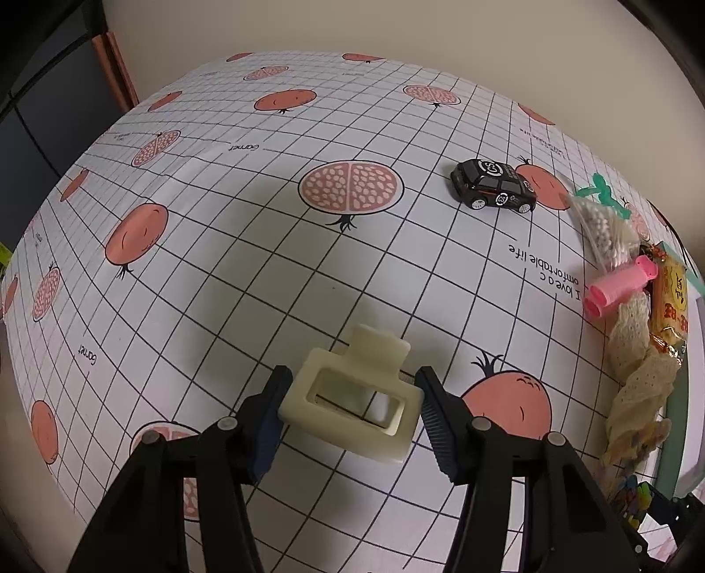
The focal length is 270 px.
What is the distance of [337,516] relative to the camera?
3.92 inches

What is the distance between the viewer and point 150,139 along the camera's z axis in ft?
0.763

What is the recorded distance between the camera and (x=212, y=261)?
154 mm

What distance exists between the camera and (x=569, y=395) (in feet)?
0.391

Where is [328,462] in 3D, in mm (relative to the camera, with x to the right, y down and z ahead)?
(-10, 75, 111)

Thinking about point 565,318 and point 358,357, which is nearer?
point 358,357

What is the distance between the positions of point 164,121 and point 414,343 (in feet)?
1.389

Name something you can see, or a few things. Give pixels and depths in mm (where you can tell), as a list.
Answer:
- yellow snack packet (669, 303)
- cream lace cloth (638, 378)
- pink hair roller (619, 287)
- black toy car (493, 185): 152 mm
- pomegranate-print tablecloth (229, 246): 158 mm

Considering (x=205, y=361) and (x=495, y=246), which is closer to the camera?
(x=205, y=361)

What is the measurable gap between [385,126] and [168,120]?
1.001ft

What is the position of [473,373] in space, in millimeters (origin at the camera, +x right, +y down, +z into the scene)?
(64, 37, 127)

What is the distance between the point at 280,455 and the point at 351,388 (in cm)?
4.9

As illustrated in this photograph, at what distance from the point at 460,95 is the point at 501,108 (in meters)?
0.059

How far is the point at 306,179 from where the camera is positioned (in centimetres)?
18.1

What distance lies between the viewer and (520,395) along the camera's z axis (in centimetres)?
12.1

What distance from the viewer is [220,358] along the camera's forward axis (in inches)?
5.13

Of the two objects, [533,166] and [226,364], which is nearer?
[226,364]

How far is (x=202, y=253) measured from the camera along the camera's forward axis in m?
0.156
